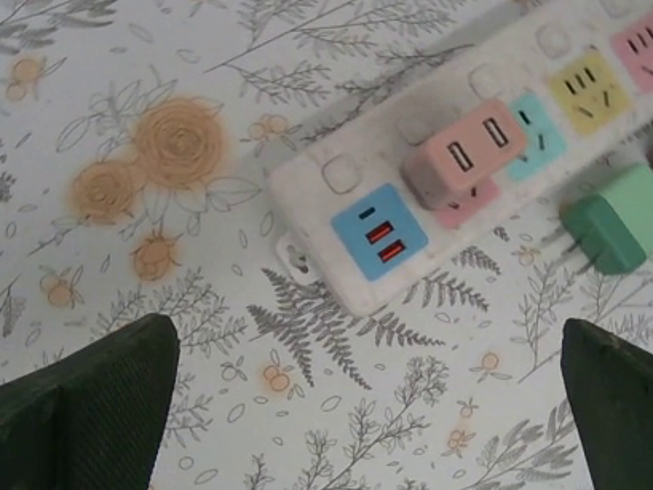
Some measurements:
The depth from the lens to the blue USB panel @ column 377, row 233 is twenty-eight centimetres.
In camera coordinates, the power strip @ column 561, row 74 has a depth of thirty centimetres.
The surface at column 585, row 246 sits thirty-one centimetres from the camera.
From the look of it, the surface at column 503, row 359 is thirty-two centimetres from the camera.
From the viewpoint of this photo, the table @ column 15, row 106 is thirty centimetres away.
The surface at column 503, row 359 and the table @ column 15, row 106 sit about twenty-seven centimetres from each other.
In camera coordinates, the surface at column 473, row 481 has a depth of thirty-one centimetres.
